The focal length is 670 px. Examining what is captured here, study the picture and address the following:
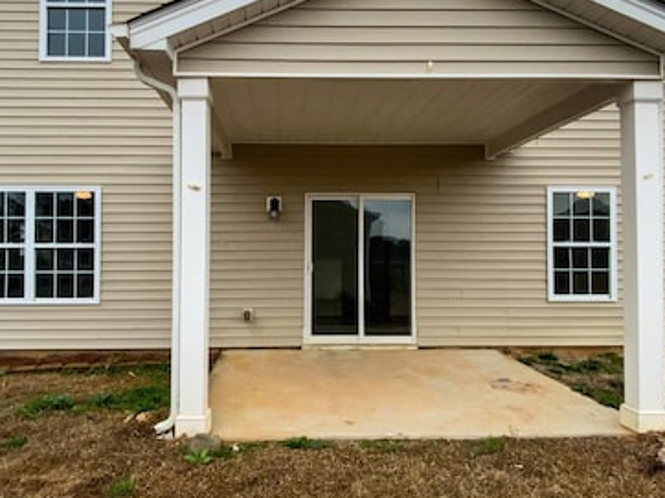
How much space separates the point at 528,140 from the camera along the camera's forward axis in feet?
24.1

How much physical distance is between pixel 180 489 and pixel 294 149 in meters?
5.08

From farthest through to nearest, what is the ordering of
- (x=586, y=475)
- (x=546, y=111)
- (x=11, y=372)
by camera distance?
(x=11, y=372)
(x=546, y=111)
(x=586, y=475)

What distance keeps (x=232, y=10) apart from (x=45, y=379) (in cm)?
472

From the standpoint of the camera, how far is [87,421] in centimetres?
570

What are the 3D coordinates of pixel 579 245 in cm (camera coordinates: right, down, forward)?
(323, -5, 847)

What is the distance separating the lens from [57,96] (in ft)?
27.2

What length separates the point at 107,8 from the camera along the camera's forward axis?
322 inches

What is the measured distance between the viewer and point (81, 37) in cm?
827

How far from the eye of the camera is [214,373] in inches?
282

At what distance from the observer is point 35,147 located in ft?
27.4

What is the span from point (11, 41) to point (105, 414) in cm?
499

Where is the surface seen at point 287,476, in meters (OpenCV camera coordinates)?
(-0.27, 1.41, 4.34)

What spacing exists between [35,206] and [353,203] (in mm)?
3853

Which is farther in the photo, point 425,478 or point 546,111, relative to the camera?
point 546,111

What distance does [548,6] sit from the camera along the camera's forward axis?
4821 mm

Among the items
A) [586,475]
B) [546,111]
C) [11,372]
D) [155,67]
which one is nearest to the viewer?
[586,475]

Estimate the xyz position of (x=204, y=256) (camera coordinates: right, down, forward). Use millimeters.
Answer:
(-918, 41, 4987)

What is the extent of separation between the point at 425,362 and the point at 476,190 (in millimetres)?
2374

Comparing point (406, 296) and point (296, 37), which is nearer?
point (296, 37)

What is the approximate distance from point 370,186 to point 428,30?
12.2ft

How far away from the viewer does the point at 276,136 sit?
8.07 m
